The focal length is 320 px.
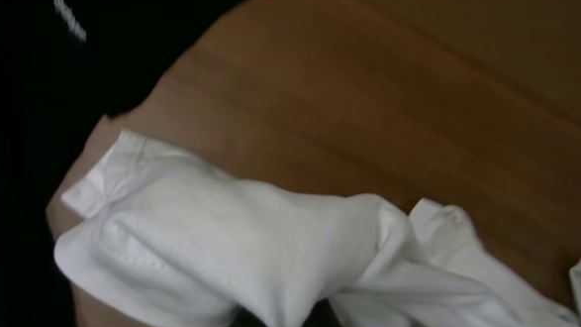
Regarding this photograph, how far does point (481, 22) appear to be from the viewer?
0.43 metres

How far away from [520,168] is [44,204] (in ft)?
1.69

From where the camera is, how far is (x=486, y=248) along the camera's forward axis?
34.9 centimetres

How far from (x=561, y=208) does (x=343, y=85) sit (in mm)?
303

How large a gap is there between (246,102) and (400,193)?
0.641 ft

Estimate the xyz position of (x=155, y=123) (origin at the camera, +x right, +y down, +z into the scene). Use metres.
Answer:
(-0.138, -0.041, 0.327)

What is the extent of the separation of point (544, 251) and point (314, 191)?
0.905 feet

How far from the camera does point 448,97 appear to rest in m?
0.41

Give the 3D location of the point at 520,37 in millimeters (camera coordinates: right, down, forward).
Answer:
(312, -172, 435)

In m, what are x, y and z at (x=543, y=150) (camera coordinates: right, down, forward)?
(0.325, -0.017, 0.409)

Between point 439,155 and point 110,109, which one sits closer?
point 110,109

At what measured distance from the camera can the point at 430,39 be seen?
1.400 ft

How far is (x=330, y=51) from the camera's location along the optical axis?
15.65 inches

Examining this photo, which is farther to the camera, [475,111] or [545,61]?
[545,61]

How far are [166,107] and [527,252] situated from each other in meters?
0.43

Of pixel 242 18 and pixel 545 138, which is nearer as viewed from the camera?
pixel 242 18

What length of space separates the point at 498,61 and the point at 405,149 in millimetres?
199

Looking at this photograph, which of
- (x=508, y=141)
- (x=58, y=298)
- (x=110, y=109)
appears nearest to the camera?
(x=58, y=298)

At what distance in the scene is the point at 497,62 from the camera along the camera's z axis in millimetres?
431

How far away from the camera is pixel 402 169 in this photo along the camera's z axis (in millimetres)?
362

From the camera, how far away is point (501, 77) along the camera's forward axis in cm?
42.7

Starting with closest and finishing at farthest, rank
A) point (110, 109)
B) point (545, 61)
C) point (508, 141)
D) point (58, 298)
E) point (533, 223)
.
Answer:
point (58, 298), point (110, 109), point (533, 223), point (508, 141), point (545, 61)

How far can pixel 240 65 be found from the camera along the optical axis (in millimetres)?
367
